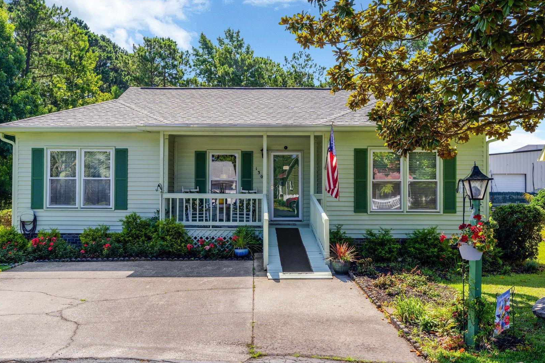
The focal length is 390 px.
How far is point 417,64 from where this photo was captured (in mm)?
6575

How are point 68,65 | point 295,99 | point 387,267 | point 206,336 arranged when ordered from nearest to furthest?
1. point 206,336
2. point 387,267
3. point 295,99
4. point 68,65

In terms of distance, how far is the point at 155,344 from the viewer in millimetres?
4672

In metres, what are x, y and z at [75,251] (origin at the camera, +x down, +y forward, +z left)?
(1.75, 9.53, 4.94)

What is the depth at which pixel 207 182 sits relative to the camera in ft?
37.7

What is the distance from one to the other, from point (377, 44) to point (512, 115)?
235 cm

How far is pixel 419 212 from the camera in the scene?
1021cm

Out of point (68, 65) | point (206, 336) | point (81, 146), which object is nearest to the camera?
point (206, 336)

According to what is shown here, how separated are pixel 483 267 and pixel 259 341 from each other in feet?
21.3

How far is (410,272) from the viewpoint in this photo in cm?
828

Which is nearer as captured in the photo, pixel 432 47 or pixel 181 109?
pixel 432 47

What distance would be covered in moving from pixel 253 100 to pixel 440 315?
9123mm

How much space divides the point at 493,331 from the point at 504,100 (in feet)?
12.8

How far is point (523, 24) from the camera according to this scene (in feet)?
13.4

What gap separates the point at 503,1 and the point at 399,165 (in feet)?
22.1

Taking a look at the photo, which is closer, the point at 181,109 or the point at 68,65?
the point at 181,109

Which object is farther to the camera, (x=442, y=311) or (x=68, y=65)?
(x=68, y=65)

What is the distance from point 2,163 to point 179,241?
14.0 m

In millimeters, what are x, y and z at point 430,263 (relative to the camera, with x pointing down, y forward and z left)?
(1930, 9280, -3695)

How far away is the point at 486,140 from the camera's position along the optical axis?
32.6 feet

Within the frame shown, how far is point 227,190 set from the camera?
11626 mm

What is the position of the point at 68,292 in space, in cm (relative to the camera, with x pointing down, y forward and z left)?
(197, 673, 361)

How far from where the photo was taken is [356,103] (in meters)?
6.77
